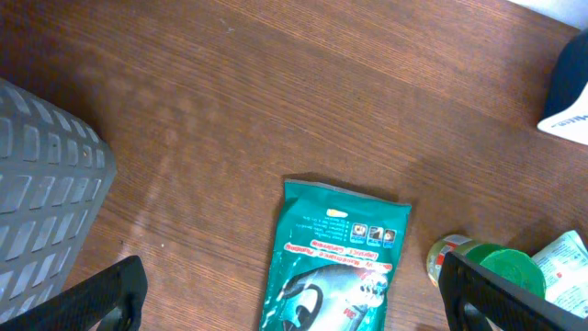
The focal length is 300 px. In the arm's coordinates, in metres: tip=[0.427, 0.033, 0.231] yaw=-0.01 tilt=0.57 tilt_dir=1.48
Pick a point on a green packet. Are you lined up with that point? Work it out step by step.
Green packet: at (342, 226)
Spot straight below the gripper: (283, 220)
Offset right in the picture: about 0.061 m
Offset up in the picture: about -0.005 m
Picture right, in the arm's axes = (cos(yaw), sin(yaw)) = (cos(-0.01), sin(-0.01)) = (1.000, -0.010)
Picture up, in the arm's axes = (-sin(yaw), cos(yaw)) = (0.010, 1.000)
Move = offset right * picture right + offset up * picture up = 0.061 * (1.000, -0.010) + (-0.005) * (0.010, 1.000) = (0.061, -0.006) m
New position = tip + move = (0.427, 0.033) + (0.061, -0.006) = (0.488, 0.027) m
Length of the move = sqrt(0.061^2 + (-0.006)^2) = 0.061 m
Lined up (within 0.02 m)? 0.061 >= 0.02, so no
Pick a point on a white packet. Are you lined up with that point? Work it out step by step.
White packet: at (562, 258)
Spot straight below the gripper: (283, 220)
Offset right in the picture: about 0.299 m
Offset up in the picture: about -0.039 m
Picture right, in the arm's axes = (cos(yaw), sin(yaw)) = (cos(-0.01), sin(-0.01)) = (1.000, -0.010)
Picture up, in the arm's axes = (-sin(yaw), cos(yaw)) = (0.010, 1.000)
Move = offset right * picture right + offset up * picture up = 0.299 * (1.000, -0.010) + (-0.039) * (0.010, 1.000) = (0.299, -0.042) m
New position = tip + move = (0.427, 0.033) + (0.299, -0.042) = (0.726, -0.009) m
Length of the move = sqrt(0.299^2 + (-0.042)^2) = 0.302 m
Lined up (within 0.02 m)? 0.302 >= 0.02, so no
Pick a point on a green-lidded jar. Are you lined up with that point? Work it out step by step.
Green-lidded jar: at (503, 260)
Spot straight below the gripper: (283, 220)
Offset right in the picture: about 0.190 m
Offset up in the picture: about -0.029 m
Picture right, in the arm's axes = (cos(yaw), sin(yaw)) = (cos(-0.01), sin(-0.01)) = (1.000, -0.010)
Picture up, in the arm's axes = (-sin(yaw), cos(yaw)) = (0.010, 1.000)
Move = offset right * picture right + offset up * picture up = 0.190 * (1.000, -0.010) + (-0.029) * (0.010, 1.000) = (0.190, -0.031) m
New position = tip + move = (0.427, 0.033) + (0.190, -0.031) = (0.617, 0.002) m
Length of the move = sqrt(0.190^2 + (-0.031)^2) = 0.193 m
Lined up (within 0.02 m)? 0.193 >= 0.02, so no
